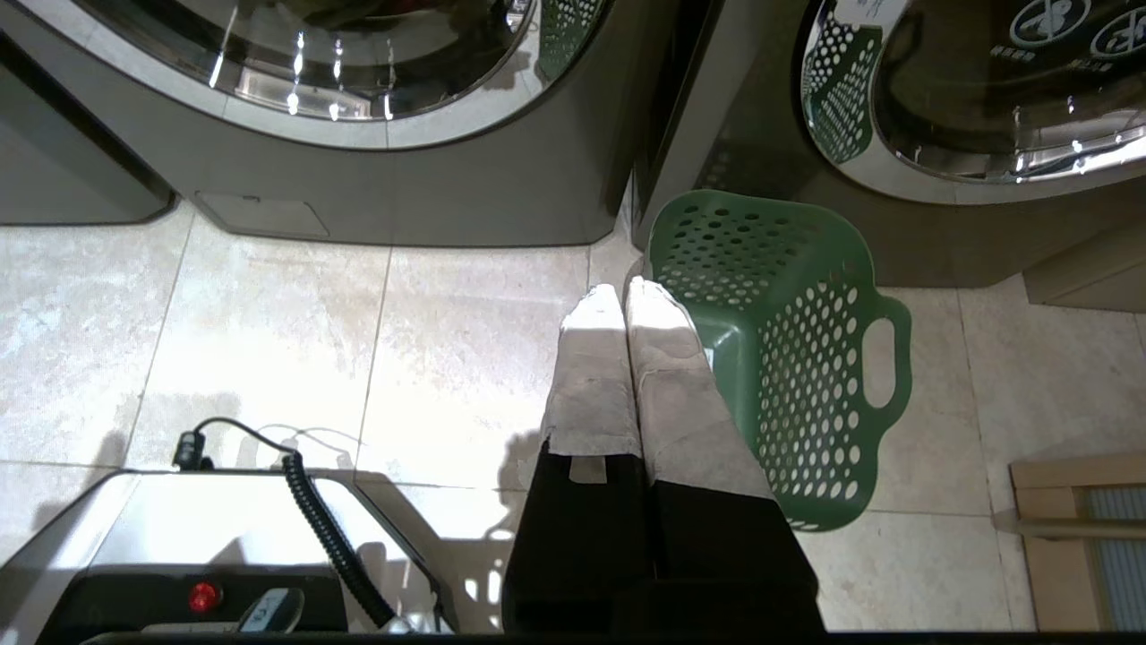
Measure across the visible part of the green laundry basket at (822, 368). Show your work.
Real size ≈ 35.5 cm
Endpoints: (723, 191), (877, 467)
Size in pixels = √((877 − 723)² + (467 − 191)²) = 316 px
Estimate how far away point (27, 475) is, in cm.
81.7
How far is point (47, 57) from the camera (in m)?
0.581
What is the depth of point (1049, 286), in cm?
101.8
